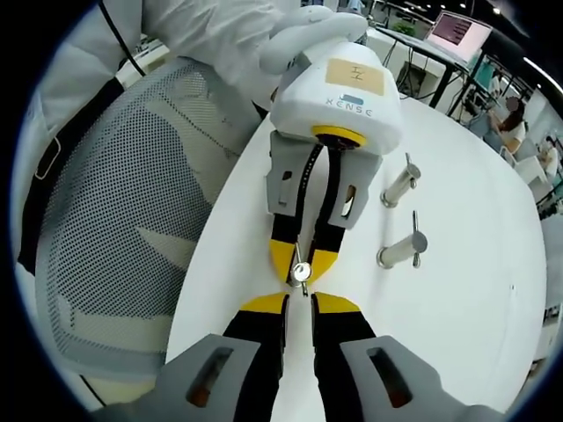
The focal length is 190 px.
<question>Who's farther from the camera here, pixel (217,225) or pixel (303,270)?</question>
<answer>Pixel (217,225)</answer>
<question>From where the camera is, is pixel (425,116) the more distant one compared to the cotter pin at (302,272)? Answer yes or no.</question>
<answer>Yes</answer>
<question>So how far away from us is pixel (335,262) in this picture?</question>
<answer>7.2 in</answer>
